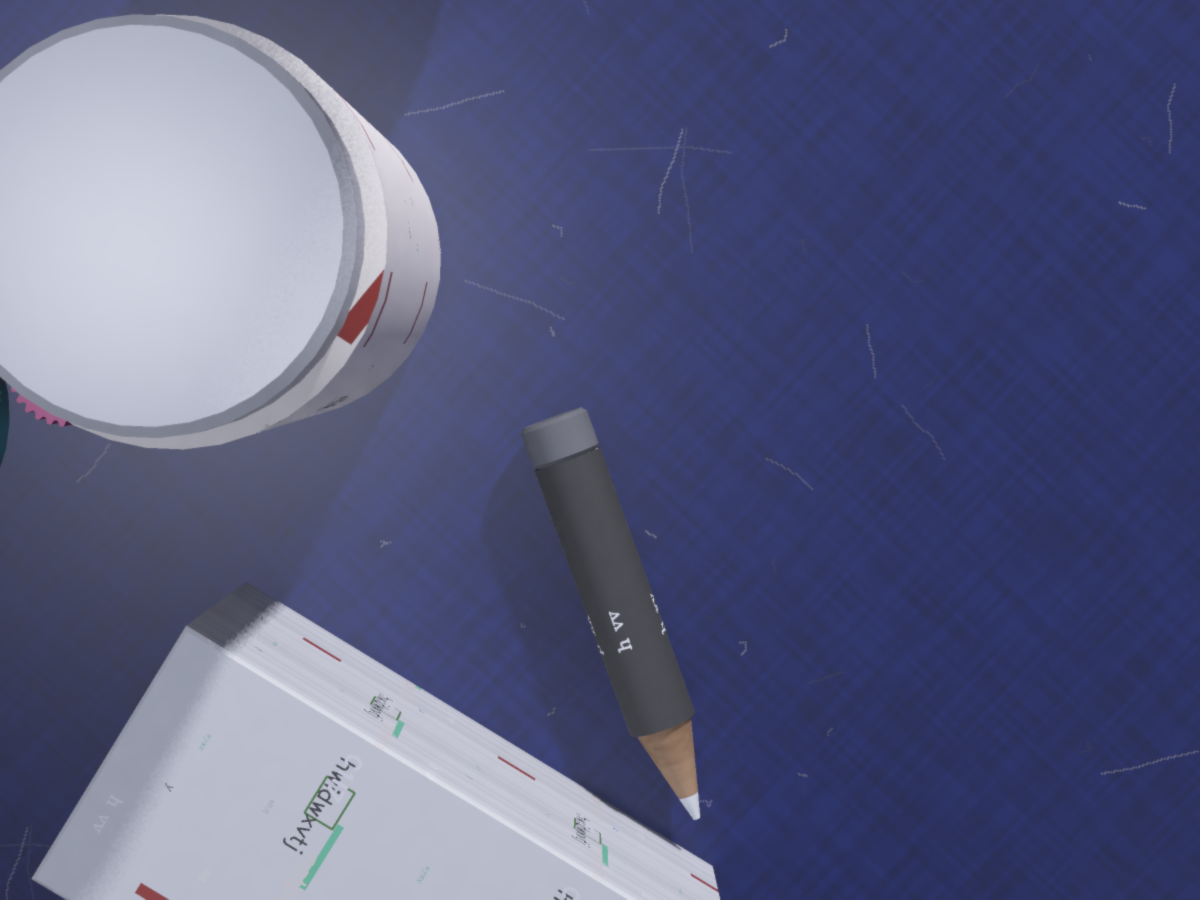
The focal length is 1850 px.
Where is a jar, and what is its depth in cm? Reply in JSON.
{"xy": [199, 235], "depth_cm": 30.2}
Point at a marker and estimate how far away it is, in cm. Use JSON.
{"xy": [616, 594], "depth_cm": 43.2}
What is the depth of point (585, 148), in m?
0.441
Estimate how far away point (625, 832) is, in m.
0.433
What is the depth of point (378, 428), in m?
0.445
